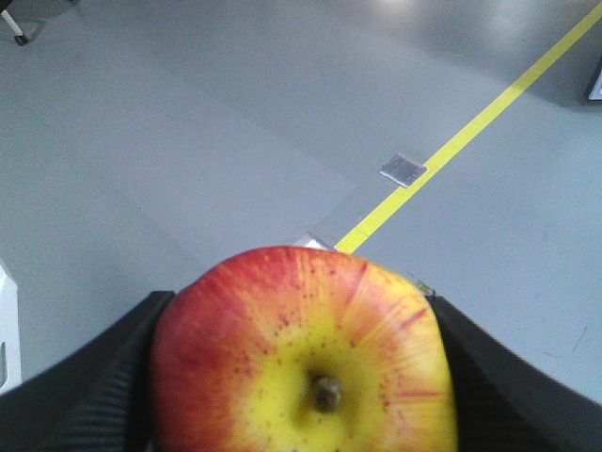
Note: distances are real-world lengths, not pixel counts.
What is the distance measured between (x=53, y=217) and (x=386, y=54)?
142.1 centimetres

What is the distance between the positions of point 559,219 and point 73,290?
140.8 cm

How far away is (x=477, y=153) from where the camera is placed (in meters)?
1.556

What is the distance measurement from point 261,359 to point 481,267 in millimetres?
1292

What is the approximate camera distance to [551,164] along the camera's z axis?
149.9cm

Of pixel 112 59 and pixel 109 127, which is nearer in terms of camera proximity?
pixel 109 127

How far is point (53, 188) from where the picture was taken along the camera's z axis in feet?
5.264

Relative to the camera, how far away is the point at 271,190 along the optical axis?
1523 millimetres

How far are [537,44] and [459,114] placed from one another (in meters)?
0.570

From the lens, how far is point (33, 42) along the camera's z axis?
2276 mm

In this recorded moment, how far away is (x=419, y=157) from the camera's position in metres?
1.568

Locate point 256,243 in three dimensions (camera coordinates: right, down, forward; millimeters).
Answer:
(-134, 99, 1385)

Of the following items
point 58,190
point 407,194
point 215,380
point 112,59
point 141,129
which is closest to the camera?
point 215,380

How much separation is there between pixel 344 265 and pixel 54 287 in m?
1.448

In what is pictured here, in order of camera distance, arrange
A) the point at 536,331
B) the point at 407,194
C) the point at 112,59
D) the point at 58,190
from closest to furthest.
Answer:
the point at 536,331, the point at 407,194, the point at 58,190, the point at 112,59

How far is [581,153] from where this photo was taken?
151.8 centimetres

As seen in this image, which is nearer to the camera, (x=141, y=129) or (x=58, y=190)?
(x=58, y=190)

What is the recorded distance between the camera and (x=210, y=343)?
0.095 meters

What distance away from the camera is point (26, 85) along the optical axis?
6.678ft

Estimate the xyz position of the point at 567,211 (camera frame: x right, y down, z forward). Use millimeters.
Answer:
(779, 3, 1376)

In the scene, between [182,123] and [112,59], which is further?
[112,59]

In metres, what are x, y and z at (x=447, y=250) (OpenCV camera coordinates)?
(0.413, 0.115, 1.321)

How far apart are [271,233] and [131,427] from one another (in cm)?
132.2
